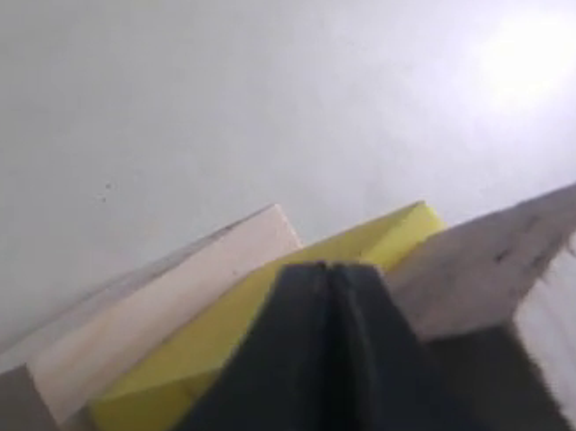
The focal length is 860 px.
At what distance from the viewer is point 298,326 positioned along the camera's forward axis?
0.323 ft

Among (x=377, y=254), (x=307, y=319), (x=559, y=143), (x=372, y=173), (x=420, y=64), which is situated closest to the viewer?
(x=307, y=319)

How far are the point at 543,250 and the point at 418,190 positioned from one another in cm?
26.6

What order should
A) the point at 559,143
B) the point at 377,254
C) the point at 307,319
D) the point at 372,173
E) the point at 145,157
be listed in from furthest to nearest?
the point at 559,143
the point at 372,173
the point at 145,157
the point at 377,254
the point at 307,319

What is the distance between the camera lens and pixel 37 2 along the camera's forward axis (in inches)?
11.73

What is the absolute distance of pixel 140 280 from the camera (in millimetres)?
231

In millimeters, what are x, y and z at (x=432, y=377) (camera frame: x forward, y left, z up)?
(89, -14, -16)

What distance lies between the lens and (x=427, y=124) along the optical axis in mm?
410

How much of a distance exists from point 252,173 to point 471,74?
163 mm

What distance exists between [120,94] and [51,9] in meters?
0.037

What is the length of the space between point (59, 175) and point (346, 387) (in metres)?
0.210

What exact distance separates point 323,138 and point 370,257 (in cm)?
20.0

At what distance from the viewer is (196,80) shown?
33.1cm

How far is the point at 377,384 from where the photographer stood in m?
0.087

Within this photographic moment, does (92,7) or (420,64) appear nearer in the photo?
(92,7)

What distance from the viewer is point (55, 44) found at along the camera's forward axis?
29.8 cm

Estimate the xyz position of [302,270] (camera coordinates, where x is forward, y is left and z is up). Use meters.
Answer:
(0.115, -0.002, -0.007)

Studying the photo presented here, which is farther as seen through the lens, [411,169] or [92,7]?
[411,169]

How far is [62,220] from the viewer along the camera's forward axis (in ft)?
0.930

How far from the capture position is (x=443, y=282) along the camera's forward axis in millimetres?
142

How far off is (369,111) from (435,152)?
43mm

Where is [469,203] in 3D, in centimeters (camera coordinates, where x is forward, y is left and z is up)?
(41.4, -8.7, 0.6)

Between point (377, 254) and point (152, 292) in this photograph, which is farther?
point (152, 292)
